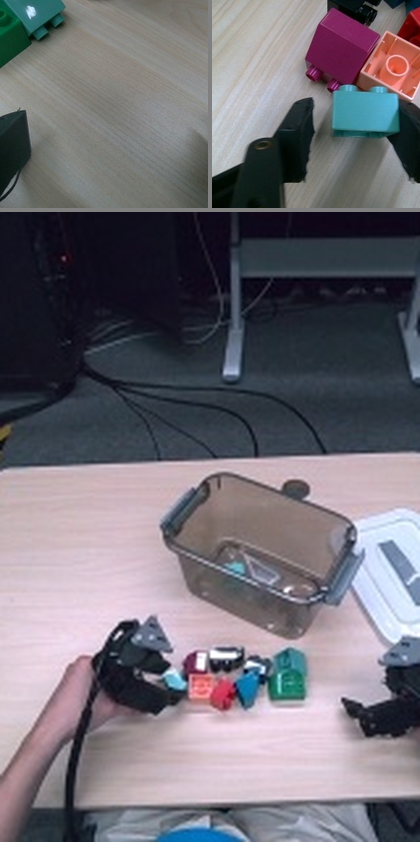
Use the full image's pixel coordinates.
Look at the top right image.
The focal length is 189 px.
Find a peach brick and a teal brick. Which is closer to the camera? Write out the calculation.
Peach brick: pixel (396, 66), depth ≈ 11.2 cm
Teal brick: pixel (365, 111), depth ≈ 8.9 cm
Compare the depths: 8.9 < 11.2
Closer: teal brick
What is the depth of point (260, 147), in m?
0.065
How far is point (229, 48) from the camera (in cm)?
13.2
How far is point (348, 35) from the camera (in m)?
0.101
